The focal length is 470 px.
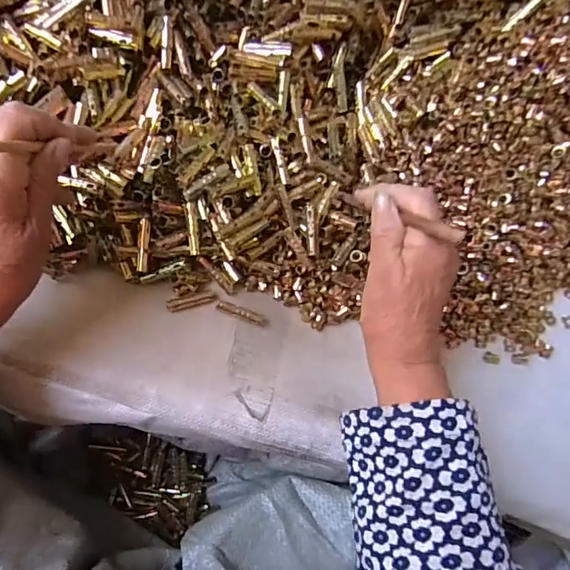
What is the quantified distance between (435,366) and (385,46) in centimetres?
28.9

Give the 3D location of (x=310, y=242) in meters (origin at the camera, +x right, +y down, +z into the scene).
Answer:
(0.014, -0.029, 0.400)

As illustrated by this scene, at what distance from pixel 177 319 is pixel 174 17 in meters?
0.248

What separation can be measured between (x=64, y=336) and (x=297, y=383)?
18.8 centimetres

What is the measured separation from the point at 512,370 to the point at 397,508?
0.209 metres

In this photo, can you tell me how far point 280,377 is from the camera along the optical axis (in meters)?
0.382

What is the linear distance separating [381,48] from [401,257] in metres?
0.235

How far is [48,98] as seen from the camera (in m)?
0.343

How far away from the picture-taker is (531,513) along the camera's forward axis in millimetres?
429

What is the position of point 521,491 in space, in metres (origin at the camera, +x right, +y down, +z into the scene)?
(0.198, 0.185, 0.434)

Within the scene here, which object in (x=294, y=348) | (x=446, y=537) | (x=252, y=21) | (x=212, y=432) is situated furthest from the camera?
(x=252, y=21)

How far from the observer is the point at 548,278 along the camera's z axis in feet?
1.592

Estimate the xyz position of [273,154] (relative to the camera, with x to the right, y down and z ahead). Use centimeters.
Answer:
(-1.6, -10.1, 40.6)

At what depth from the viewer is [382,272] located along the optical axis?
0.332m

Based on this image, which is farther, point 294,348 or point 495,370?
point 495,370

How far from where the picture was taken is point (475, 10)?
1.502 ft

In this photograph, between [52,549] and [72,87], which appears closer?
[52,549]

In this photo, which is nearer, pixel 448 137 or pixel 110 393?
pixel 110 393

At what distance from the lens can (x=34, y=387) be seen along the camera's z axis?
309mm

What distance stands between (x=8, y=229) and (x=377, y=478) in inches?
11.27

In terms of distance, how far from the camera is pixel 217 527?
37.1 cm

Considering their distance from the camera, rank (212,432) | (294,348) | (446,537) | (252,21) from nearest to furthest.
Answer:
(446,537)
(212,432)
(294,348)
(252,21)

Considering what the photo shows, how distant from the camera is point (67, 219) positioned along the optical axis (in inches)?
13.36
